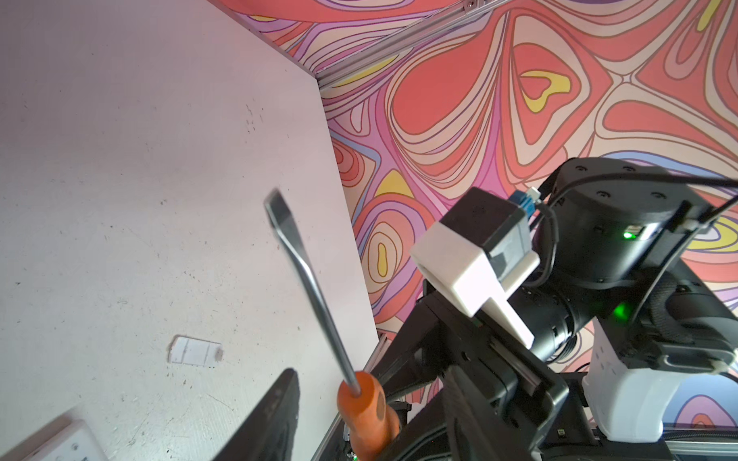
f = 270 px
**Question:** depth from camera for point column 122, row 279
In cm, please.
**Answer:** 25.9

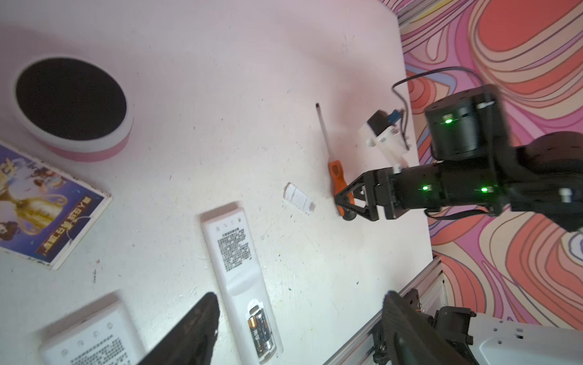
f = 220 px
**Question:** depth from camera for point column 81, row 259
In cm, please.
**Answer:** 19.0

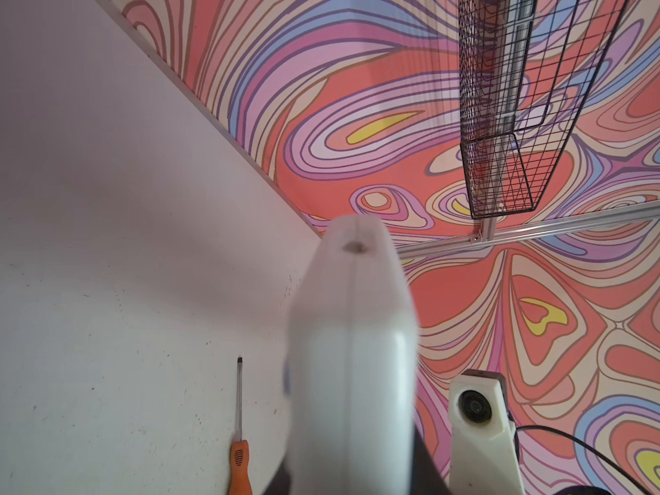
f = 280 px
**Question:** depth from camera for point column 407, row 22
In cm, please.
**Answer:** 36.4

